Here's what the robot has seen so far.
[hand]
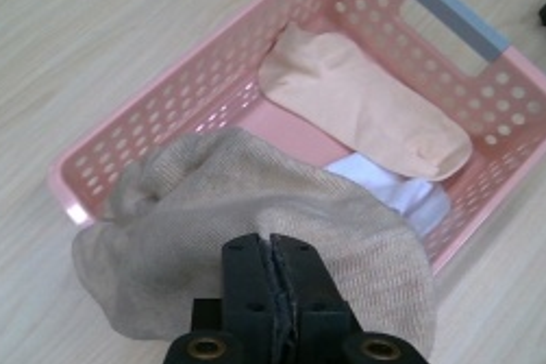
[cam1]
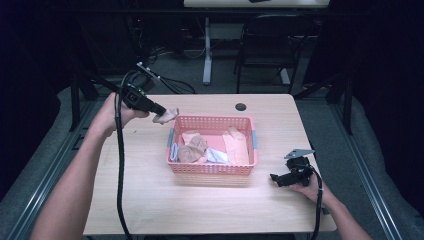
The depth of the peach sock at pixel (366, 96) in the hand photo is 0.396 m.
